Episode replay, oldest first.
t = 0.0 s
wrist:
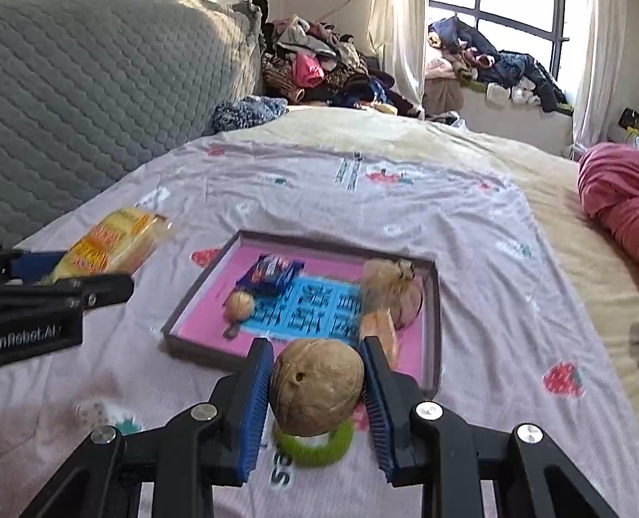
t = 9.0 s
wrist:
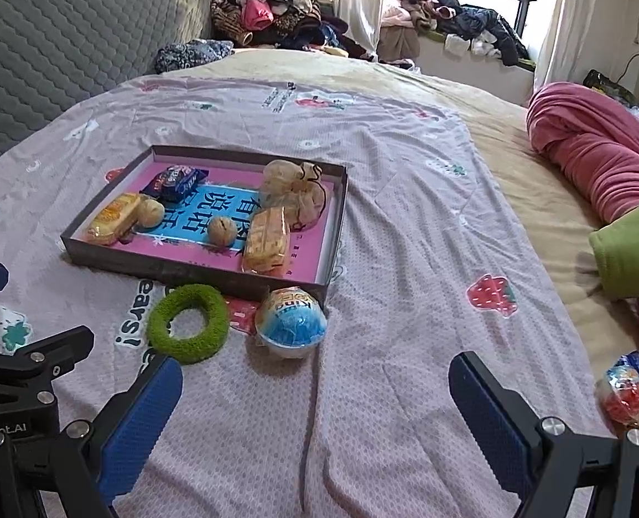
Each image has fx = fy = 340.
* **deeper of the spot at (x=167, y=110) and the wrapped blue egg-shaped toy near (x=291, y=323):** the spot at (x=167, y=110)
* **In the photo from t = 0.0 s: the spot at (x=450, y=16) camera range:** 232.8 cm
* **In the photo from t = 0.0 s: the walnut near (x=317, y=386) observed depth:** 10.0 cm
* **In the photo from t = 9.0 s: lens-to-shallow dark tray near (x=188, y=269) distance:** 29.6 cm
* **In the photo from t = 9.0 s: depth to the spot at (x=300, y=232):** 38.4 cm
